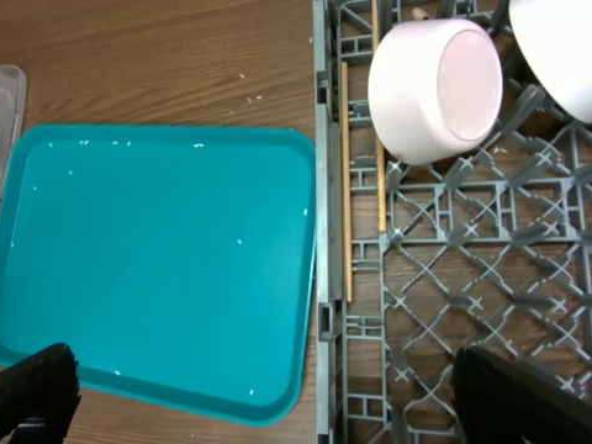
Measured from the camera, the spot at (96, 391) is 17.1 inches away.
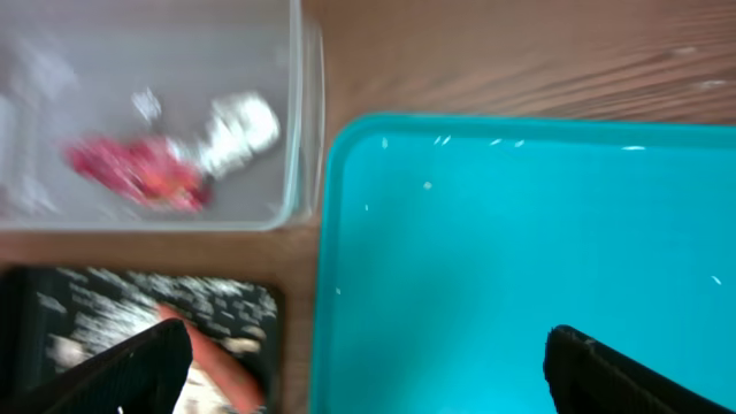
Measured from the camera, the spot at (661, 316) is 12.1 inches away.
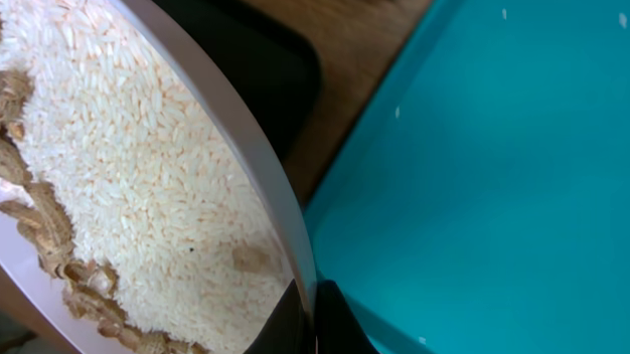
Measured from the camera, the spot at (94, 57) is 4.1 inches away.
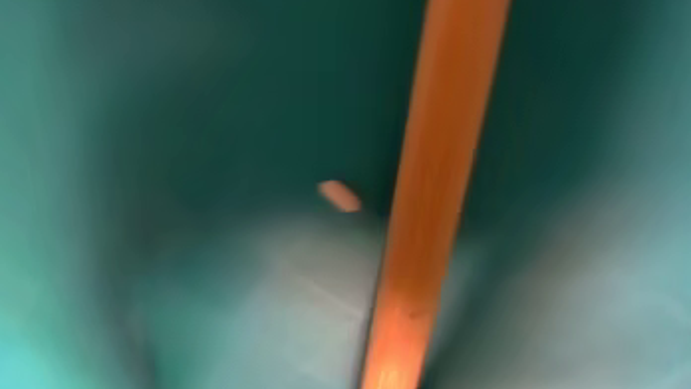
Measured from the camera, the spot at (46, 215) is 3.4 inches away.
